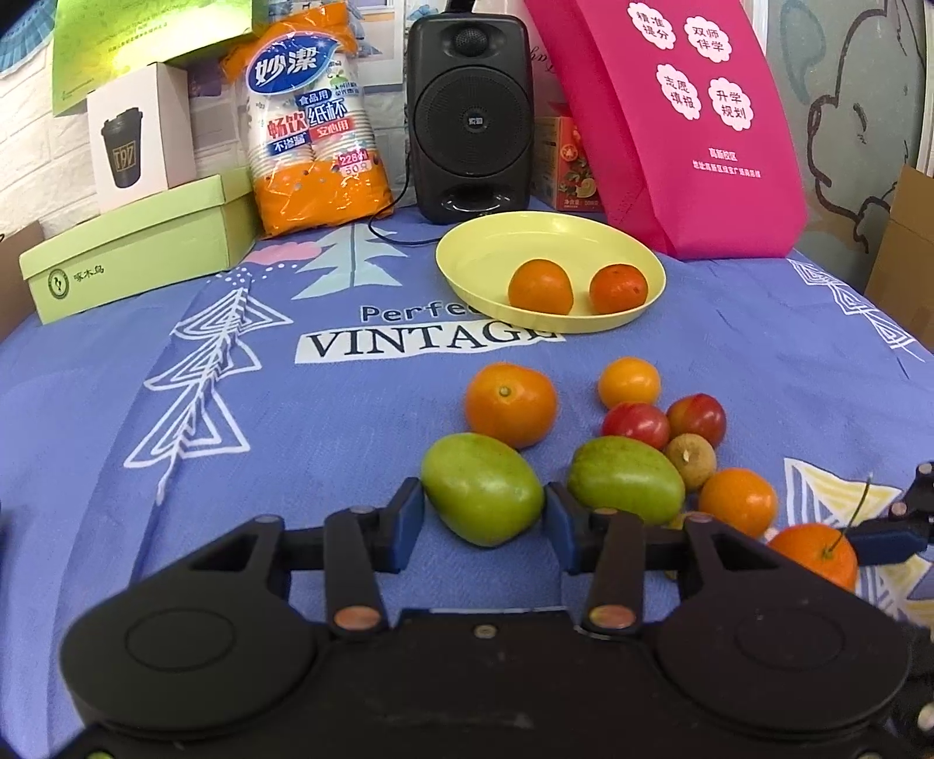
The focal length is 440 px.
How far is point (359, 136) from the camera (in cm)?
39.4
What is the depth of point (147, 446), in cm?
18.4
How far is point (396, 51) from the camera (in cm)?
40.1
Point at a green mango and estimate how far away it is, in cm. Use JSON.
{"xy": [482, 489], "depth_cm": 13.6}
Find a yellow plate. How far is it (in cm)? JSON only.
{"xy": [479, 254], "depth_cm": 36.4}
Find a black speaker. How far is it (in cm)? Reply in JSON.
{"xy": [470, 111], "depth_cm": 36.6}
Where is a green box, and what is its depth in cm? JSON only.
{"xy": [135, 251], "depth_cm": 30.7}
